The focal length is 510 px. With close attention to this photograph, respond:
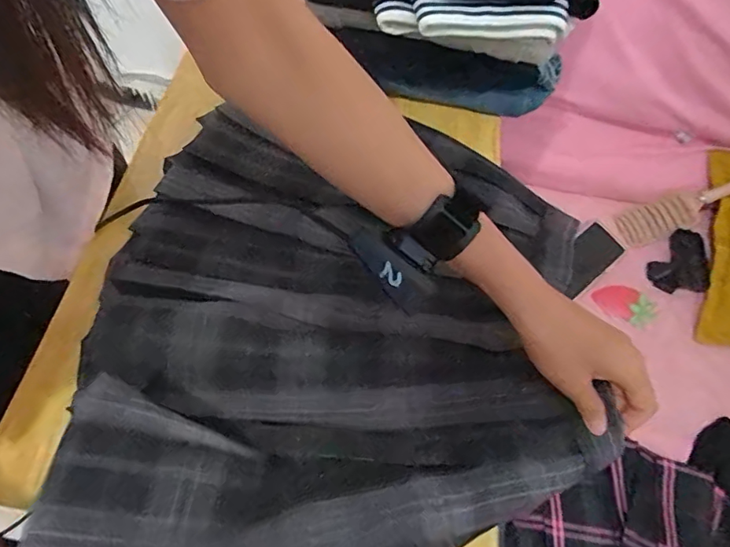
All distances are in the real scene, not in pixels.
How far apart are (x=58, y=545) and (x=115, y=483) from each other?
0.132 feet

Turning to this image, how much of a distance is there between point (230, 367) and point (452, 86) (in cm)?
40.1

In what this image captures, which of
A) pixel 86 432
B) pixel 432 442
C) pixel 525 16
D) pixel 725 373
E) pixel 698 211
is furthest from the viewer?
pixel 698 211

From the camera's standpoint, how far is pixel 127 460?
305 millimetres

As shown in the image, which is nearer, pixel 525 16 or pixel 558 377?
pixel 558 377

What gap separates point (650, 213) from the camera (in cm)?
91.5

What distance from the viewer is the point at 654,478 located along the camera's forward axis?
686 millimetres

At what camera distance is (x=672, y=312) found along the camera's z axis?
84.5 centimetres

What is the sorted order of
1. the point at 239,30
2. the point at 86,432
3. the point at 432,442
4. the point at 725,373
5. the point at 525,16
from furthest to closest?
the point at 725,373, the point at 525,16, the point at 432,442, the point at 86,432, the point at 239,30

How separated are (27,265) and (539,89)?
55.2cm

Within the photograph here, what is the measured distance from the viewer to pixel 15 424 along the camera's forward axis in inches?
15.28

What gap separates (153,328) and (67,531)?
16.8cm

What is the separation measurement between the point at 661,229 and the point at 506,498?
72.2 centimetres

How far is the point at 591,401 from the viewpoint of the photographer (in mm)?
380

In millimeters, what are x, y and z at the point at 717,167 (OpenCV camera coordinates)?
(582, -177, 878)

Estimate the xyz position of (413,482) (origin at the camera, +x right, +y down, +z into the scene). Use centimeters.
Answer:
(3.3, 14.4, 35.2)

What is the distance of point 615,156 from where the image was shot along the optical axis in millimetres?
909

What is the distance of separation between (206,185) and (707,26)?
77.1cm

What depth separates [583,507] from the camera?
2.103 ft

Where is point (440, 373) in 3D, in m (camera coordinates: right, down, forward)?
(0.062, 0.083, 0.426)

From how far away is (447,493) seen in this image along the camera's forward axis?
353 mm

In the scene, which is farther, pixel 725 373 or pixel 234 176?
pixel 725 373

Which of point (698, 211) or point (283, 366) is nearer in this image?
point (283, 366)
